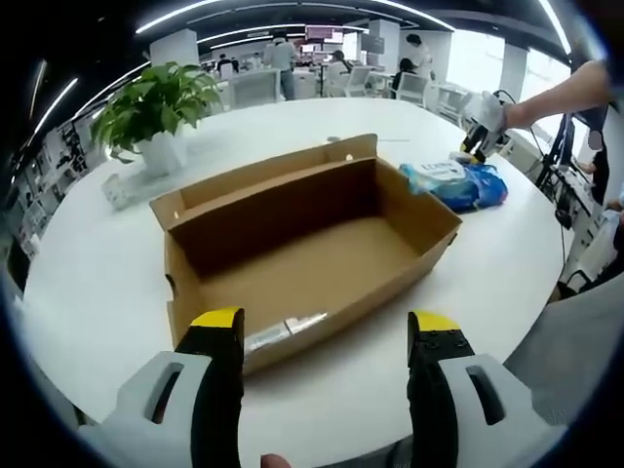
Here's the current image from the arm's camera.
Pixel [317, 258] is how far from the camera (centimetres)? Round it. Approx. 26 cm.
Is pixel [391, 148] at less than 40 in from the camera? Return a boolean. True
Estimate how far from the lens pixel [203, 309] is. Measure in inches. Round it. Approx. 8 in.
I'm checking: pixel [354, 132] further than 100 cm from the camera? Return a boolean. False
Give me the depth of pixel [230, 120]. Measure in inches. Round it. Approx. 29 in.
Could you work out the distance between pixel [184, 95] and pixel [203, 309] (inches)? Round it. Approx. 20 in.
